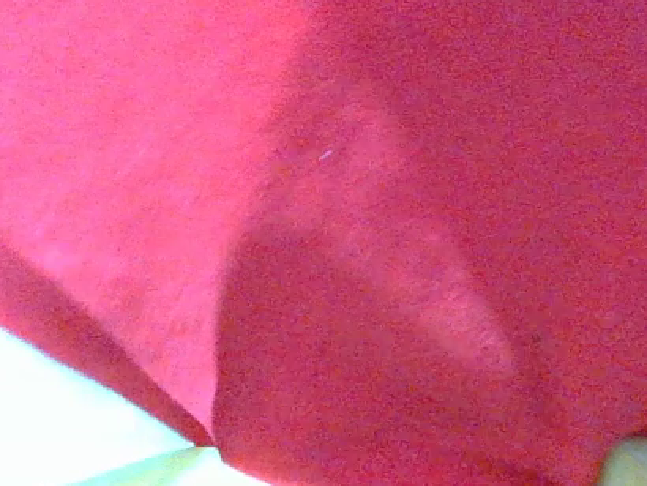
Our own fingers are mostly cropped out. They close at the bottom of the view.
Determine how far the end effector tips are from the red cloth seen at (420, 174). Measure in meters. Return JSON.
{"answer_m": 0.045}
